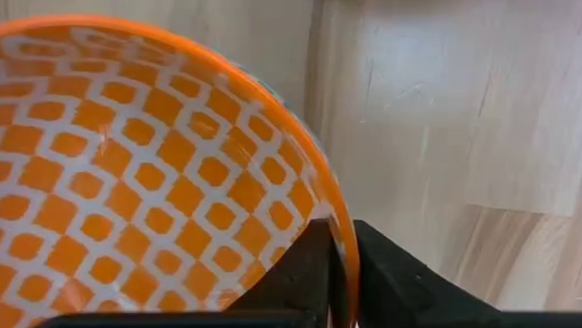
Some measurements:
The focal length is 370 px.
> Depth estimate for the orange-patterned bowl at (109, 179), please. A rough figure will do.
About 13 centimeters.
> the depth at point (2, 131)? A rough figure will do.
About 12 centimeters.
> Looking at this photo, what's the depth of point (381, 63)? A rough figure will do.
About 14 centimeters.
